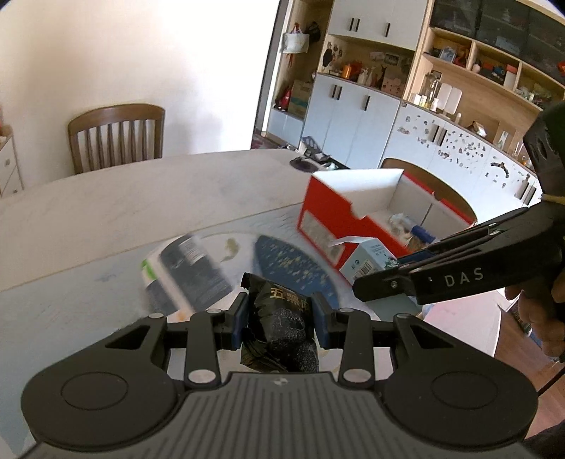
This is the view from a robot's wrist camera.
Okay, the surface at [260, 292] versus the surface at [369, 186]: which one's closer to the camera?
the surface at [260, 292]
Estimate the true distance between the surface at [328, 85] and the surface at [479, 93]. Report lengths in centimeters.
approximately 145 cm
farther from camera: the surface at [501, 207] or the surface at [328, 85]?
the surface at [328, 85]
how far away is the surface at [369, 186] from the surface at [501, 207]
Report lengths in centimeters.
approximately 167 cm
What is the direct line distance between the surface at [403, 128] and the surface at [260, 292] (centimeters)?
approximately 219 cm
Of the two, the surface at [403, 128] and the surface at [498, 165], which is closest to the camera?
the surface at [498, 165]
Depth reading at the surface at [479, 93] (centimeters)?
approximately 145 cm
